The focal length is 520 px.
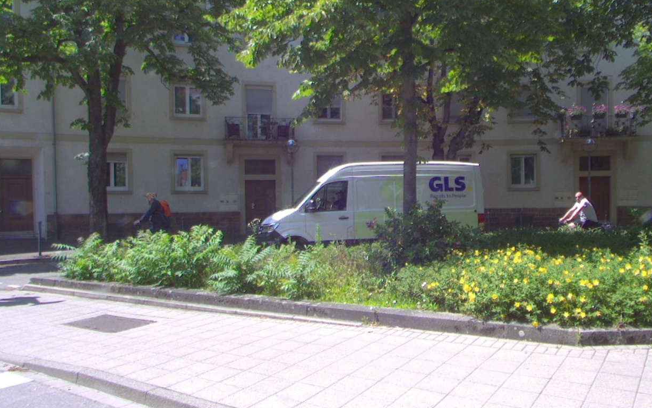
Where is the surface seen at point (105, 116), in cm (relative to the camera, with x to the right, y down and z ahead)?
(-894, -343, 2200)

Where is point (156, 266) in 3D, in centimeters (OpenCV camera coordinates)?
(-285, 103, 907)

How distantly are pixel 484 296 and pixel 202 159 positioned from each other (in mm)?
19448

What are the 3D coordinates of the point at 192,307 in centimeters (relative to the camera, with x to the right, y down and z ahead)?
(-190, 142, 759)

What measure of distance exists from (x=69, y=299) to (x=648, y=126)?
23.2 m

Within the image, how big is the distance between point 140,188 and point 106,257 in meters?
13.4

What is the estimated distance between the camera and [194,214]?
23.0 metres

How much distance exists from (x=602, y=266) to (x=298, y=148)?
19.1 meters

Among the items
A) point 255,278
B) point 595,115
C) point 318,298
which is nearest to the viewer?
point 318,298

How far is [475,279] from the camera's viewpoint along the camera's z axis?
5.61 m

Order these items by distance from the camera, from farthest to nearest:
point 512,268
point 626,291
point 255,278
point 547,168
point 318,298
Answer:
point 547,168, point 255,278, point 318,298, point 512,268, point 626,291

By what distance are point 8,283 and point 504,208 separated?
1943cm

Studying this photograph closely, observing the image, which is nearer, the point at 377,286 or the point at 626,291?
the point at 626,291

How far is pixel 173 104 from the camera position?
22.8m

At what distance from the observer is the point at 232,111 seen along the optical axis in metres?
23.4

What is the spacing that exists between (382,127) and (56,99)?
13.5m

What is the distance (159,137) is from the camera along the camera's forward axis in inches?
893

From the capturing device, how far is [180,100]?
922 inches

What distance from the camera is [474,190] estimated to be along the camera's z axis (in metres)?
13.1

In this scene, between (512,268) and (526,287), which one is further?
(512,268)

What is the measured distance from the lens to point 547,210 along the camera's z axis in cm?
2333

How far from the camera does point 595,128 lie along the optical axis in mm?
22295

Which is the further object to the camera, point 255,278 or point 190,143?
point 190,143
